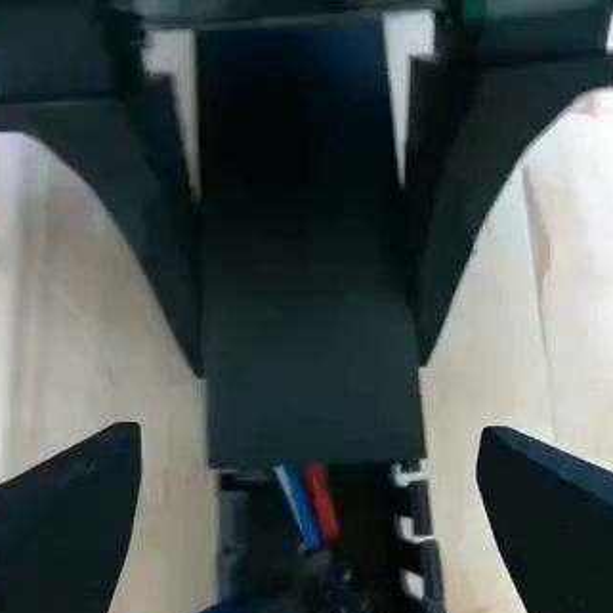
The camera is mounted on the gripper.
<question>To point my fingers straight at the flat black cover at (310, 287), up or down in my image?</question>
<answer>Shift up, then it points at the flat black cover at (310, 287).</answer>
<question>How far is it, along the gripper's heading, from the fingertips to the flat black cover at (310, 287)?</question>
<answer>About 44 mm, forward only.</answer>
